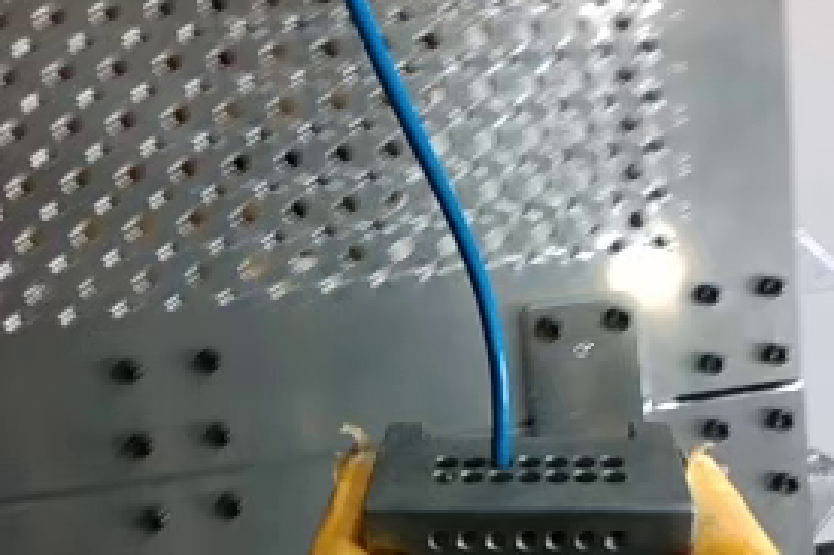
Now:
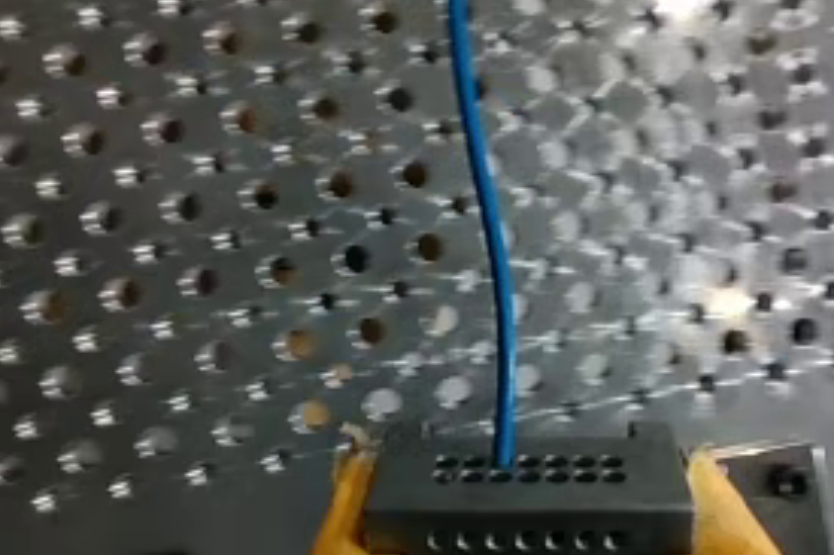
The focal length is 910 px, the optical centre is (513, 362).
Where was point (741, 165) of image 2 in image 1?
[604, 105]
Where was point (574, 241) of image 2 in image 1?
[490, 151]
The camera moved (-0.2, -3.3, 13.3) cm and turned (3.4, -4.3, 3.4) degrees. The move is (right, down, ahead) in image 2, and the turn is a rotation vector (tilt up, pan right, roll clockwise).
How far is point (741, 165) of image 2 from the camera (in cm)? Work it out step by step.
Match in image 1: (604, 105)
Lens distortion: small
Without the rotation = (604, 105) rotated by (-3.4, 4.3, -3.4) degrees = (658, 153)
Parallax in x = 658 − 741 = -83 px
Pixels from centre = 658 − 513 = 145 px
Depth = (focal length × move right − pixels from centre × move ahead) ÷ parallax = (910 × (-0.2) − 145 × 13.3) ÷ (-83) = (-182 − 1928.5) ÷ (-83) = -2110.5 ÷ (-83) = 25.4 cm
